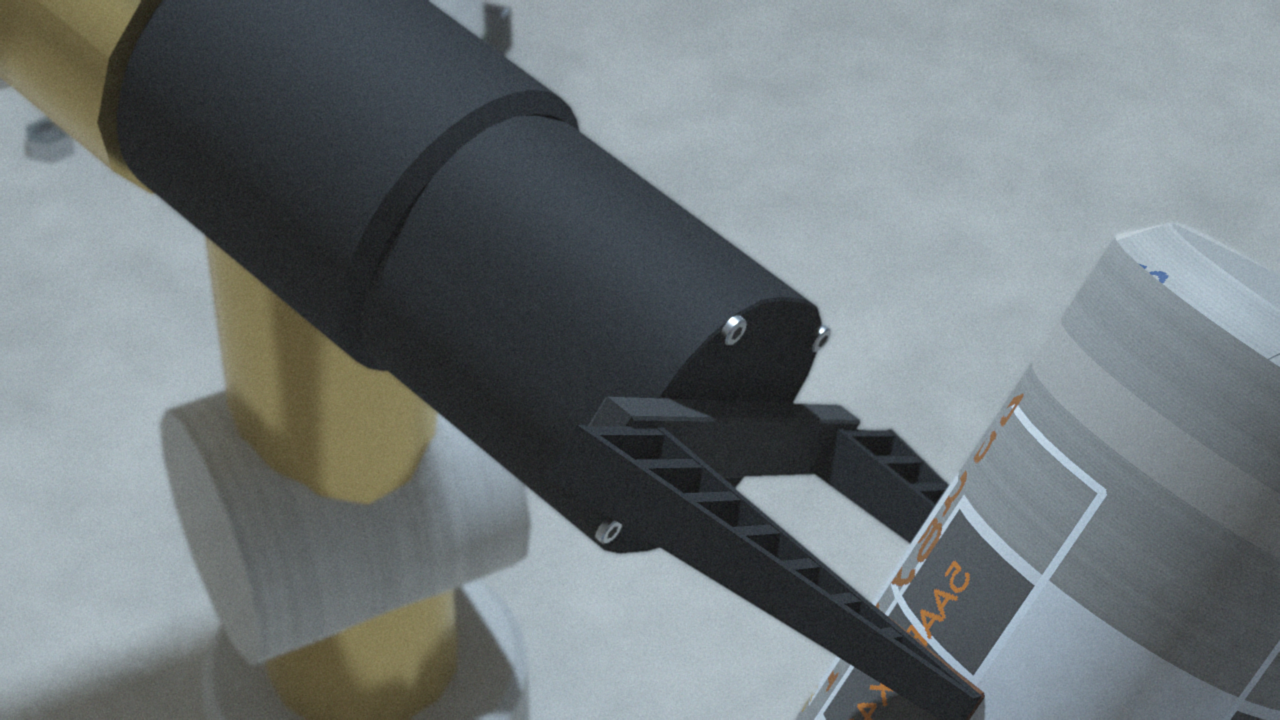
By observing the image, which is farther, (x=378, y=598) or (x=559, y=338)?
(x=378, y=598)

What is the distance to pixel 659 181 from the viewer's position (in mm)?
1068

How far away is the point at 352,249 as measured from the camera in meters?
0.41

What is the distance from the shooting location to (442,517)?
2.410 feet

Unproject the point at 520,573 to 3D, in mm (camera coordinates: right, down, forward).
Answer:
(-43, 77, 891)

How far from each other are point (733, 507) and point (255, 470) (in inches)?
14.55

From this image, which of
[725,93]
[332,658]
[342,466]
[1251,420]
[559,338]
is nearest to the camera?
[1251,420]

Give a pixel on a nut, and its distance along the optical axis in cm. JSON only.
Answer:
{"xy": [48, 141], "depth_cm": 107.5}

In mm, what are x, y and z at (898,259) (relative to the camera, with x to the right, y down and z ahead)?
(108, -42, 1026)

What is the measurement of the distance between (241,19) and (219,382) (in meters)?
0.56

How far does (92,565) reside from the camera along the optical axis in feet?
2.94

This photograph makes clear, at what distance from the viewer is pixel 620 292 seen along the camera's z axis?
395 millimetres

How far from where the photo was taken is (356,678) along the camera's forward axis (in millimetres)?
773

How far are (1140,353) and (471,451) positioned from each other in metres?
0.41

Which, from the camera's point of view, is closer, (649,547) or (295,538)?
(649,547)

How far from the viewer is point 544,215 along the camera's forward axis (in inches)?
15.88

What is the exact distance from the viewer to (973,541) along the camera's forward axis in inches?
14.27

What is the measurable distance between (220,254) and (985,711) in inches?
14.34
